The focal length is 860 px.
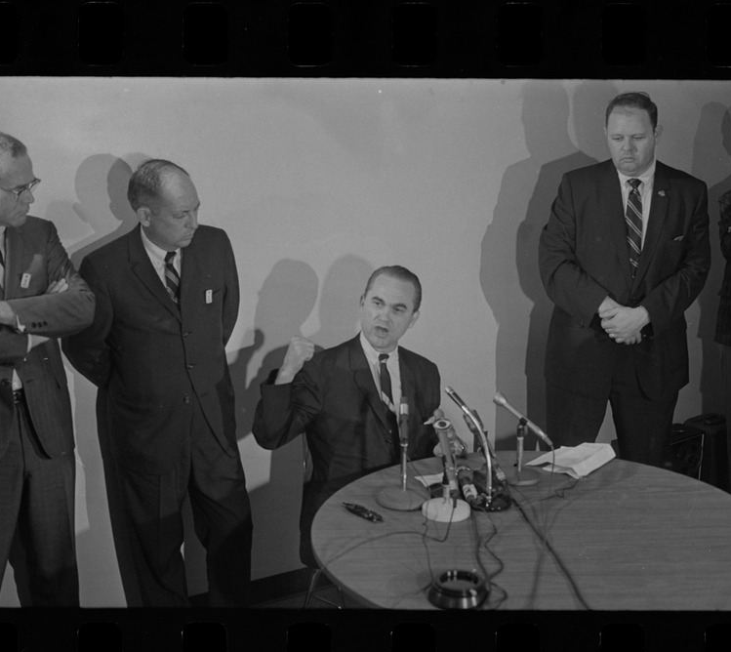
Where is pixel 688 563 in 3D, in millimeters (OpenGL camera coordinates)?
(862, -634, -2261)

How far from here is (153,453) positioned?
2.45 metres

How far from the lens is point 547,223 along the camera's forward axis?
239 centimetres

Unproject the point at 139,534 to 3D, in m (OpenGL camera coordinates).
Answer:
(-0.66, -0.60, -2.48)

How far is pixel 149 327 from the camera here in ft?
7.94

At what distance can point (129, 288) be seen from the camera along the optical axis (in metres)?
2.42

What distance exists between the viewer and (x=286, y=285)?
240 centimetres

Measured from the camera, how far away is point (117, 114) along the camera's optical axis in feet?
7.74

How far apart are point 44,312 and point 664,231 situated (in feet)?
5.76

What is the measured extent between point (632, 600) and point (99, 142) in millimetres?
1895

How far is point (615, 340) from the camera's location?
2.43 metres

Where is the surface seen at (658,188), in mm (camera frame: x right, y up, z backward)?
(827, 387, -2416)

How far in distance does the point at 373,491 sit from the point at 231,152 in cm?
101

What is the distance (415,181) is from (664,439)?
103 centimetres

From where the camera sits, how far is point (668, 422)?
96.6 inches

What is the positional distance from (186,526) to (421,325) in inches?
35.5

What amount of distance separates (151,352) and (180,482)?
39cm

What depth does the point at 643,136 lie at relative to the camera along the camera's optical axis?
7.85 ft
